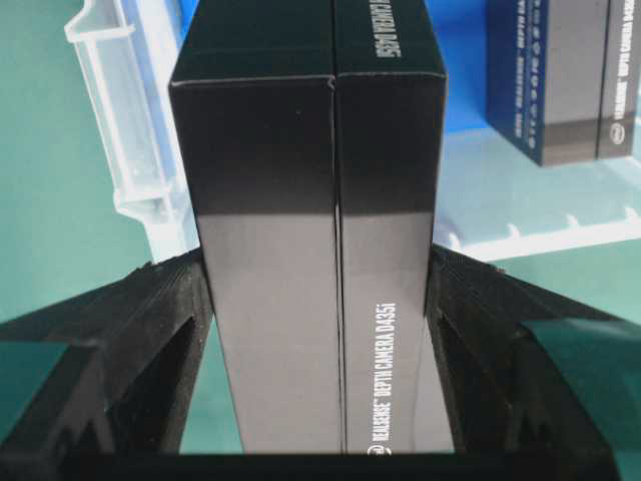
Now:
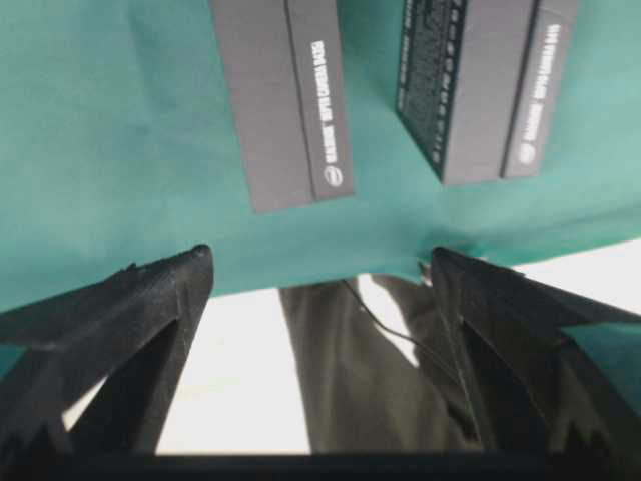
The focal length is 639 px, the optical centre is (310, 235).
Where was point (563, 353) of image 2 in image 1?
on the gripper
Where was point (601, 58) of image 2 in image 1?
hidden
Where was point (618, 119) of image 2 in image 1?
hidden
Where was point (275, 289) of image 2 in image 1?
out of view
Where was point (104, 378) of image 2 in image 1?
on the gripper
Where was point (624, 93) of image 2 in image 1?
hidden
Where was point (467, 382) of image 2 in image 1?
on the gripper
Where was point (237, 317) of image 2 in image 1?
out of view
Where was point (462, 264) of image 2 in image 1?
on the gripper
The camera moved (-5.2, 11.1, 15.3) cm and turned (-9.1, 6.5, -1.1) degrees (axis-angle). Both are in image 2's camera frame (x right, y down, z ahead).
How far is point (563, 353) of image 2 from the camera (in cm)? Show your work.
Same point in image 1: it moves with the camera, so can't triangulate
Estimated depth ≈ 9.3 cm
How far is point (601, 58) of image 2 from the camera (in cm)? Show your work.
Same point in image 1: hidden, so can't triangulate
Estimated depth ≈ 41.2 cm
